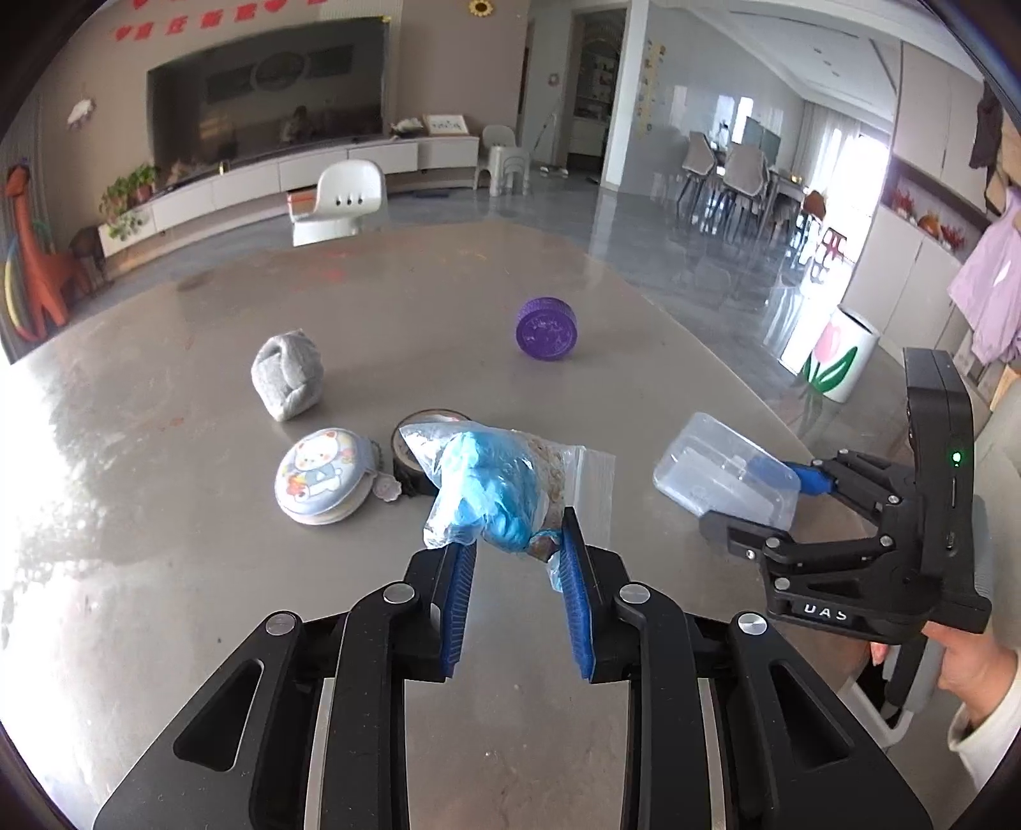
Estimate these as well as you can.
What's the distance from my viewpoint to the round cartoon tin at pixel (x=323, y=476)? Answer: Around 0.185 m.
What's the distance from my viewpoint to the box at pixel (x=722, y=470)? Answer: Around 0.202 m.
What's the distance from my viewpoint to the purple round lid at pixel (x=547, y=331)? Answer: Around 0.282 m.
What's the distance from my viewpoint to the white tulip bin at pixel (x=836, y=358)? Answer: Around 1.011 m.
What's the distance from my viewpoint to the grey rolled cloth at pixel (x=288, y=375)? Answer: Around 0.206 m.
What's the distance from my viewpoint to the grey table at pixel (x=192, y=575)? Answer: Around 0.144 m.
